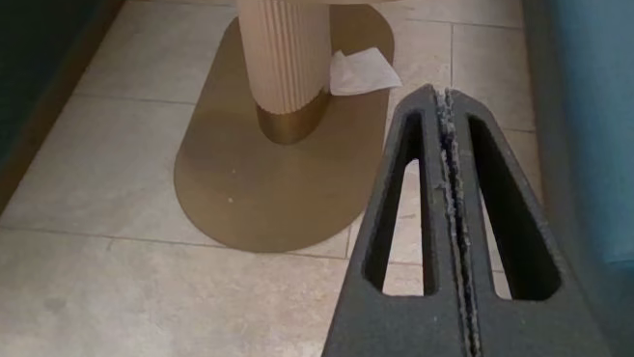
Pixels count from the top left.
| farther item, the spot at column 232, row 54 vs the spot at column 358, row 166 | the spot at column 232, row 54 |
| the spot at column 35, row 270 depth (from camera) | 110 centimeters |
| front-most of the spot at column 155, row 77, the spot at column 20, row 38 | the spot at column 20, row 38 |
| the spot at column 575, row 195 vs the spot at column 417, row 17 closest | the spot at column 575, row 195 |
